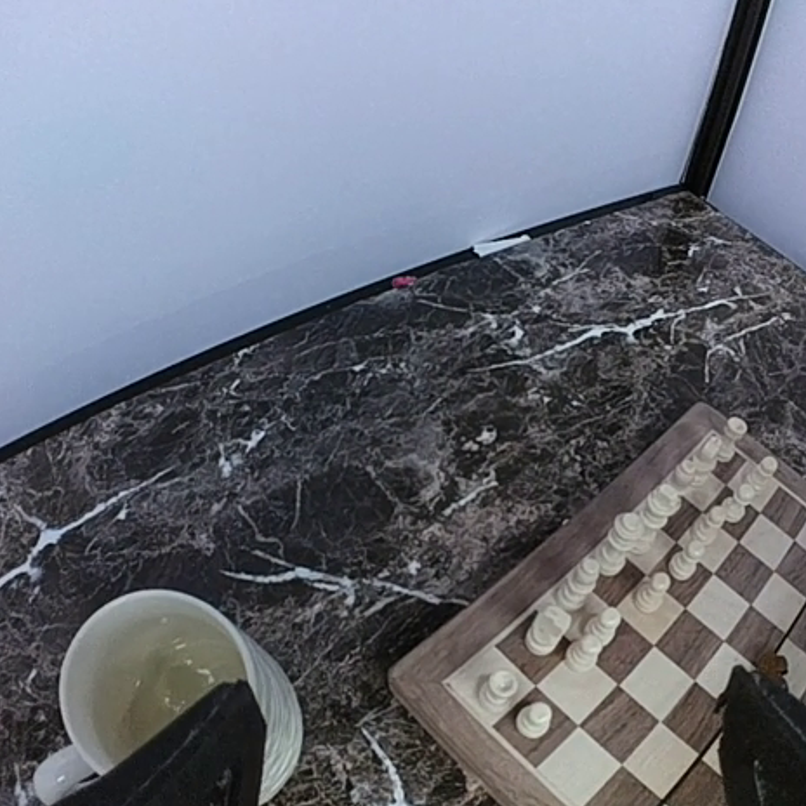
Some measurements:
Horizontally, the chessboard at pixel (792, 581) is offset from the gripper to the right.
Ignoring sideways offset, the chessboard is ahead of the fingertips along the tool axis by 18.8 centimeters.
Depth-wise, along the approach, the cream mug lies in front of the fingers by 10.8 centimeters.
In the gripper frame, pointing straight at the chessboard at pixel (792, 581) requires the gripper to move down.
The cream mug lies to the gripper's left.
